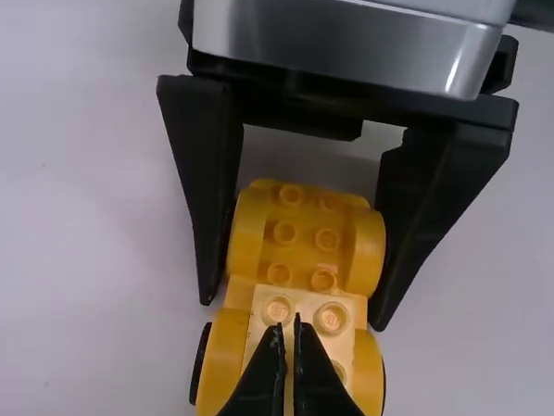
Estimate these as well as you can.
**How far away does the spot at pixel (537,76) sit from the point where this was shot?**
I'd estimate 22.1cm.

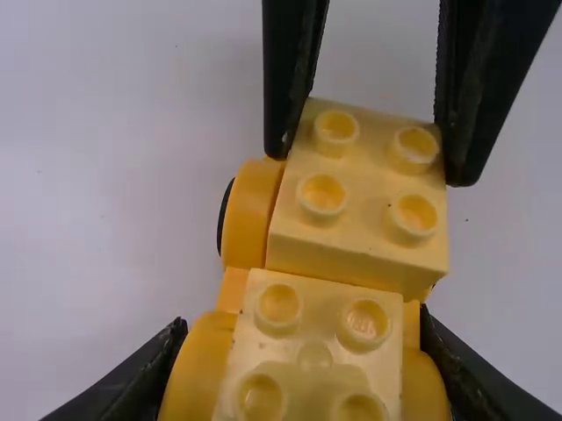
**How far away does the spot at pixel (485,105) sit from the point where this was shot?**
I'd estimate 5.8cm.

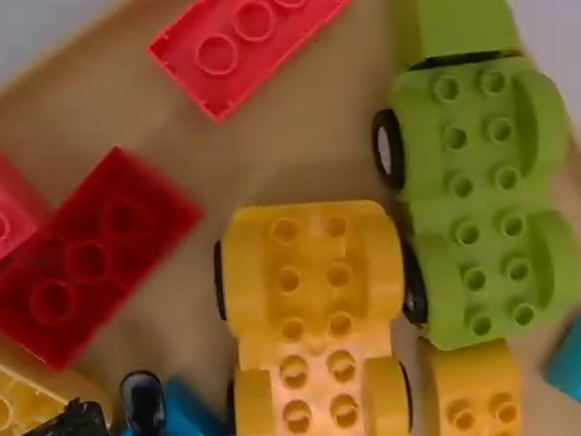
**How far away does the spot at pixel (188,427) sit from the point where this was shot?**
I'd estimate 18.0cm.

